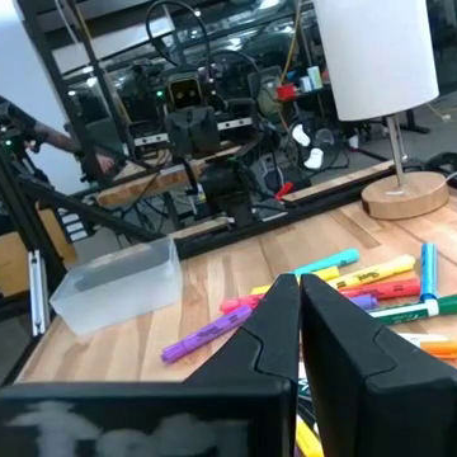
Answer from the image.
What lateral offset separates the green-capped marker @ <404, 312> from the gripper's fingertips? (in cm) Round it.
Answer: right: 13 cm
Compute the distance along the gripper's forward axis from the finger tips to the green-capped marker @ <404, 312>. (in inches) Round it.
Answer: 11 in
